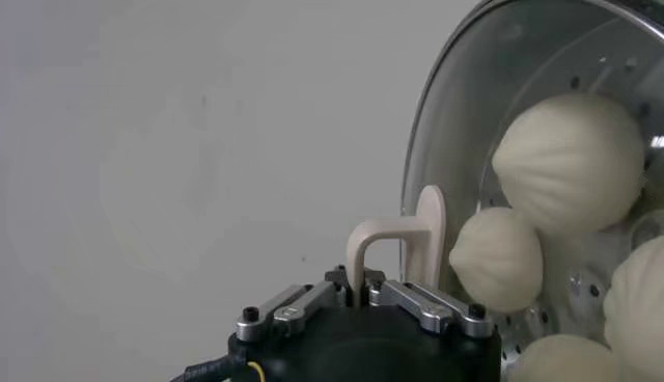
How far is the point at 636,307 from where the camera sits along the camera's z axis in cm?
12.3

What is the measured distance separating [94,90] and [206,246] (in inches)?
10.45

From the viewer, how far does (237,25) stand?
46.2 centimetres

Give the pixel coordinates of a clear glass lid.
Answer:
(457, 135)

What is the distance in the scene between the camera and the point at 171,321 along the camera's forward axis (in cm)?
51.4

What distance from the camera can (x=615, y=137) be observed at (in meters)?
0.161

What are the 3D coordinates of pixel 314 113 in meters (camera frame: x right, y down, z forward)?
(-0.024, -0.116, 0.482)

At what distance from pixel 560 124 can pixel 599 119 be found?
16 mm

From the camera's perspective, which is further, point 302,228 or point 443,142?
point 302,228

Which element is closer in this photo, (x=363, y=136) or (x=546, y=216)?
(x=546, y=216)

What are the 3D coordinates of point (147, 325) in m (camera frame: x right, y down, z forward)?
(-0.279, 0.195, 0.514)

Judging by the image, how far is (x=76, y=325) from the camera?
0.514 m

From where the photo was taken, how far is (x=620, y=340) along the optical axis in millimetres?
130

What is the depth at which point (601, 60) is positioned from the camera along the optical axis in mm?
190

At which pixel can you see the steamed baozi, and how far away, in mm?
[569, 157], 167 mm

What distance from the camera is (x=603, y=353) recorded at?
0.173 meters

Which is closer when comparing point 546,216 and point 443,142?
point 546,216

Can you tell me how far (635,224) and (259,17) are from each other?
46.1 centimetres

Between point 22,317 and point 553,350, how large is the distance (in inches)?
26.72
